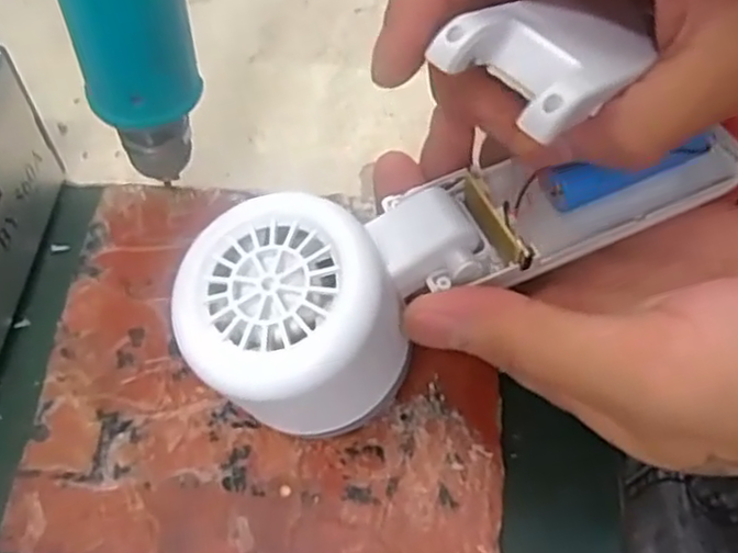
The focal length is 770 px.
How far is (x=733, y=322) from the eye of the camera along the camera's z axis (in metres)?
0.18

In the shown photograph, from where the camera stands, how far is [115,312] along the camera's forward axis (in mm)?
256

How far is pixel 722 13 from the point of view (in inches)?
7.77

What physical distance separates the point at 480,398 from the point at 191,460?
0.09 m

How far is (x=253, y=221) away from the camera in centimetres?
20.6

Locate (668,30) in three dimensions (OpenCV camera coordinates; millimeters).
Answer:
(81, -67, 207)

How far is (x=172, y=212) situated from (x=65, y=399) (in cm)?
7.5

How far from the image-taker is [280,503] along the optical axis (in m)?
0.23

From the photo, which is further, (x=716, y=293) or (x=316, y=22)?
(x=316, y=22)

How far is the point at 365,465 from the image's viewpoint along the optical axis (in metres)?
0.23

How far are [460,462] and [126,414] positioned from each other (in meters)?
0.10

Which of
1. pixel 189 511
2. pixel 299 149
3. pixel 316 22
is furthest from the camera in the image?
pixel 316 22

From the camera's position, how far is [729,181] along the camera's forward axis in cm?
23.4

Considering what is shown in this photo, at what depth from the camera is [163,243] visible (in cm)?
27.0

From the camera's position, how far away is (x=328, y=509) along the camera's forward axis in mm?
228

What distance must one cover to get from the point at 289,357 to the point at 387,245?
4.3 cm

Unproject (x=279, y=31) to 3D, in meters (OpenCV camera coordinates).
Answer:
(-0.045, -0.122, 0.374)

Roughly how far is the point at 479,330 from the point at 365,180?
0.14m

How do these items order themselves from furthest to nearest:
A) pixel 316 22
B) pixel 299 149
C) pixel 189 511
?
pixel 316 22 > pixel 299 149 > pixel 189 511

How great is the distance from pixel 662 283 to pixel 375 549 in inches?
4.43

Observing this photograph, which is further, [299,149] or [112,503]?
[299,149]

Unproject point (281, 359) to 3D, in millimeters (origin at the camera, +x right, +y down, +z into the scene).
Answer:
(-22, 20, 191)

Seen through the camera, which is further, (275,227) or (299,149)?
(299,149)
